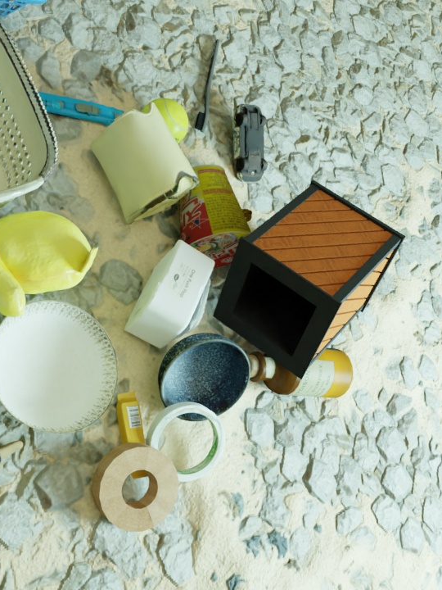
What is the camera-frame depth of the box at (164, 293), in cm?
90.6
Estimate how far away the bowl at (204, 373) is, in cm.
90.9
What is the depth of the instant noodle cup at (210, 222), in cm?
97.8
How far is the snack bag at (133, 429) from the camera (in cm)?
87.1
